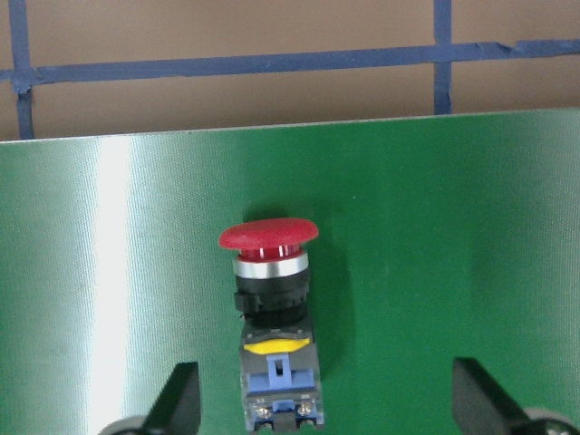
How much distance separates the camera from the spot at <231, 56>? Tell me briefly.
It's about 0.242 m away.
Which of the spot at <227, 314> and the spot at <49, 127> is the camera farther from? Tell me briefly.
The spot at <49, 127> lies farther out.
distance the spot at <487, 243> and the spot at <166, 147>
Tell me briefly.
I get 0.146 m.
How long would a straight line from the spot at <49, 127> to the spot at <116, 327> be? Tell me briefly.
0.133 m
